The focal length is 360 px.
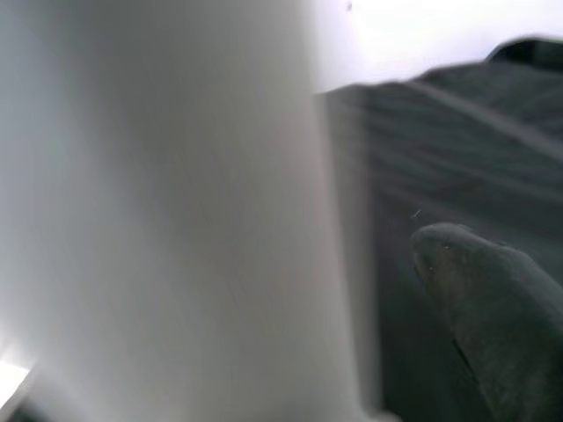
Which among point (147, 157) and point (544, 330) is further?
point (147, 157)

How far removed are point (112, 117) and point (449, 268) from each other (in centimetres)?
8.5

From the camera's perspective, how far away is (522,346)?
0.063m

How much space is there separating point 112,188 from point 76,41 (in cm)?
3.4

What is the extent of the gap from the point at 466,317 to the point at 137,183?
80 millimetres

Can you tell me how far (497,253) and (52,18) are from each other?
11.0 centimetres

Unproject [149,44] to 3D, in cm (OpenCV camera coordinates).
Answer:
(-3.0, -3.7, 8.0)

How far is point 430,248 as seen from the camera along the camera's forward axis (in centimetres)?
8.8

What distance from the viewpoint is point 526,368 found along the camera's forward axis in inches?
2.45

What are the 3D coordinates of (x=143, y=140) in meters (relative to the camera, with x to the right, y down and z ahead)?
(-0.033, -0.016, 0.084)

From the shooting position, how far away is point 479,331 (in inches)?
2.80

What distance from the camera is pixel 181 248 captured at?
9.1 cm

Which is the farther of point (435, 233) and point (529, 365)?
point (435, 233)

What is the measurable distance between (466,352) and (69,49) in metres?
0.109

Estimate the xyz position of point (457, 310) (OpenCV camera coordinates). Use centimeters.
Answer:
(3.7, 2.1, 7.5)

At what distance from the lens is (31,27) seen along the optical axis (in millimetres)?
77

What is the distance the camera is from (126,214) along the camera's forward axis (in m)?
0.089

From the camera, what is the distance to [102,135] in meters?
0.084

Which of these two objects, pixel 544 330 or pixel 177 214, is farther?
pixel 177 214

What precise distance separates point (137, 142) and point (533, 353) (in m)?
0.091

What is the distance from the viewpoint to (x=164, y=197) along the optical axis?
88 mm
